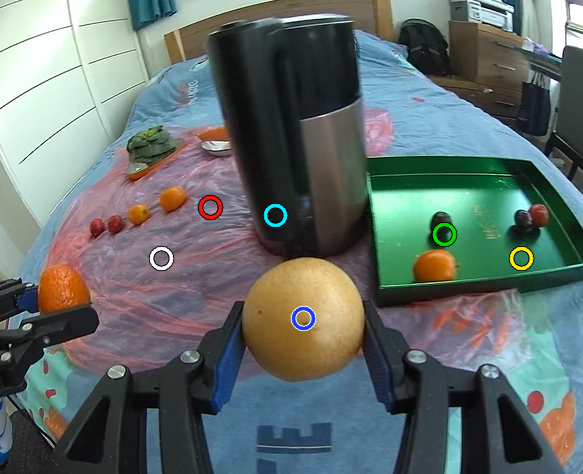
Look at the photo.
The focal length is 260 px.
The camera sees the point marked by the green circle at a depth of 25.3 centimeters.
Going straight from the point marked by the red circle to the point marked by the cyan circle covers 23.4 centimeters.
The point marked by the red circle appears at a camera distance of 37.2 centimeters.
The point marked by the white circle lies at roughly 31.8 centimeters from the camera.
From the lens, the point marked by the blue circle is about 8.6 centimeters away.
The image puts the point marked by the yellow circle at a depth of 20.9 centimeters.
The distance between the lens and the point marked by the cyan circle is 16.7 centimeters.
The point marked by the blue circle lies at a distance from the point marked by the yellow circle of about 28.4 centimeters.
